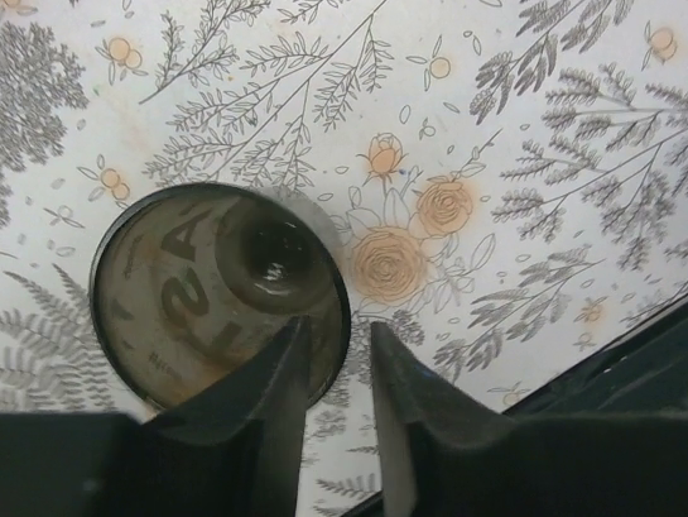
camera-to-spot at (19,120) distance: 24 centimetres
the spot at (41,42) depth: 23 centimetres
Euclidean the spot at (19,120)–the spot at (254,173): 12 centimetres
the spot at (474,253)/the spot at (213,392) farther from lens: The spot at (474,253)
depth of the spot at (535,340): 26 centimetres
the spot at (535,340) / the spot at (213,392) distance: 22 centimetres
